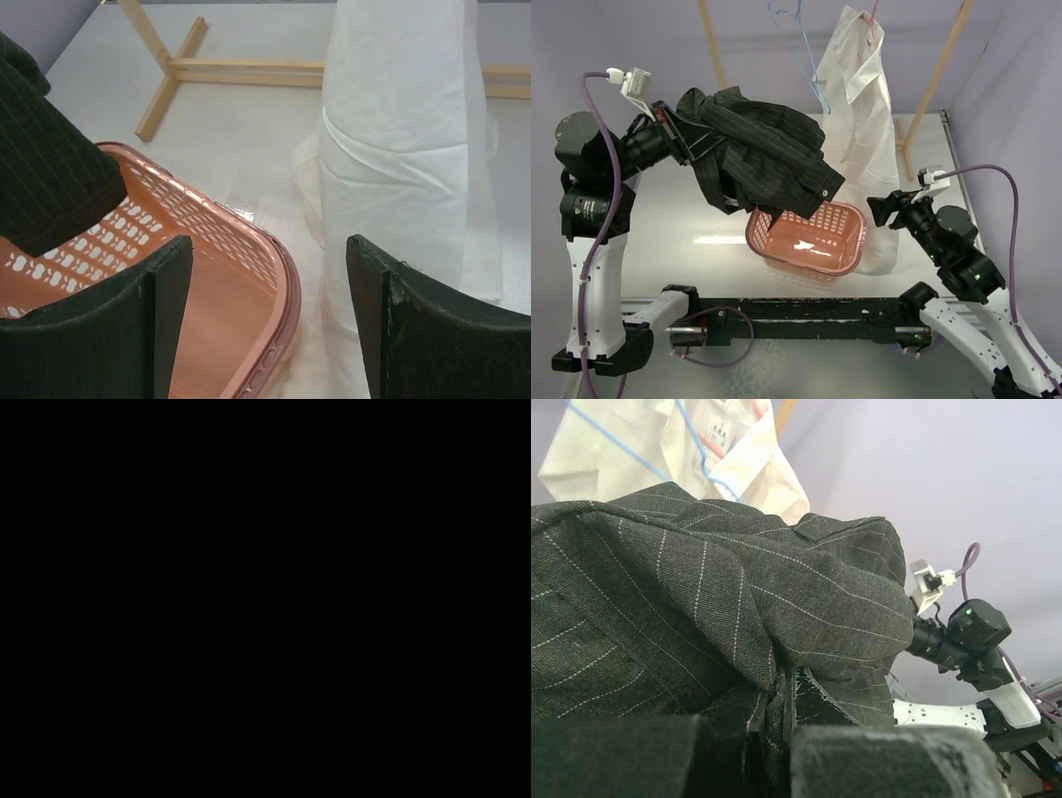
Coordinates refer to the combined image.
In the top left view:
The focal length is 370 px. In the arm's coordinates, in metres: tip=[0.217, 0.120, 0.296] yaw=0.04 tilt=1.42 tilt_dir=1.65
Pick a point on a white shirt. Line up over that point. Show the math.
White shirt: pixel (408, 142)
Spot straight below the gripper: (329, 324)
Error right in the image ≈ 0.064 m
Error up in the image ≈ 0.053 m
Image right, in the arm's axes = (cos(yaw), sin(yaw)) = (cos(0.04), sin(0.04)) = (0.999, 0.040)
Image up, in the arm's axes = (-sin(yaw), cos(yaw)) = (-0.040, 0.999)
Move = error right · image right + error up · image up = 0.064 · (0.999, 0.040) + 0.053 · (-0.040, 0.999) = (0.062, 0.056) m
New position = tip + move = (0.217, 0.120) + (0.062, 0.056) = (0.279, 0.176) m
Distance to move = √(0.062² + 0.056²) = 0.084 m
Already lined up (within 0.02 m)? 0.084 ≥ 0.02, so no
